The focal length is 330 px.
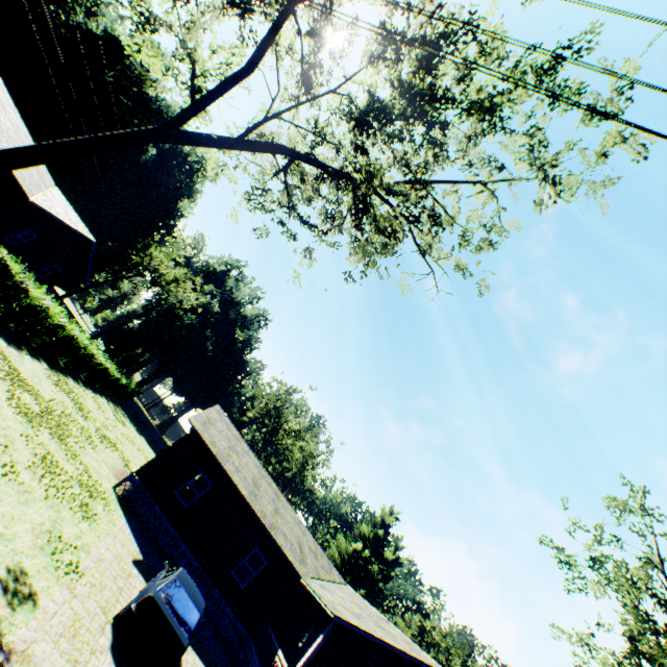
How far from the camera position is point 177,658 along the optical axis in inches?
323

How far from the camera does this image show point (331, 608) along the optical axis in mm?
13930

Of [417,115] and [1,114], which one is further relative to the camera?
[1,114]

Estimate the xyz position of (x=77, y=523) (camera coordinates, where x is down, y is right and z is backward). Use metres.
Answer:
(5.96, -8.01, -10.45)

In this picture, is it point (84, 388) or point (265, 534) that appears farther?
point (84, 388)

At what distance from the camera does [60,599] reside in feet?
24.1

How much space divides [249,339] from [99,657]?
72.4m

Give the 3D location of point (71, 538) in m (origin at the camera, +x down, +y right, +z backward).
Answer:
(5.83, -7.47, -9.50)

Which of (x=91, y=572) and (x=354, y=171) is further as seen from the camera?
(x=354, y=171)

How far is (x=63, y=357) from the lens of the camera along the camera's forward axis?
2722 cm

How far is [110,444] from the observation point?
73.3ft

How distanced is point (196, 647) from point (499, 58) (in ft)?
73.1

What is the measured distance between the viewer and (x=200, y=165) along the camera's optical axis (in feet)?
246

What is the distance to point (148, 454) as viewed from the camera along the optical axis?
120ft

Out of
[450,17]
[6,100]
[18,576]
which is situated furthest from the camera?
[6,100]

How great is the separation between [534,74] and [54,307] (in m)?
24.3

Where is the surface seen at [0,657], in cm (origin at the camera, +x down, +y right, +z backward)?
(489, -503, -504)

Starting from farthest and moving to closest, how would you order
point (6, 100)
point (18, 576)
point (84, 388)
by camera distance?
1. point (84, 388)
2. point (6, 100)
3. point (18, 576)

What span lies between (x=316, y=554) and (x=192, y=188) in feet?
271

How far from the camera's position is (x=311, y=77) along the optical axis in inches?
526

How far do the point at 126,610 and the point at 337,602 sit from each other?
1059 cm

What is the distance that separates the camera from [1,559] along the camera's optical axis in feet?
21.4

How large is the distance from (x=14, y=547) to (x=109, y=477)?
37.5 feet
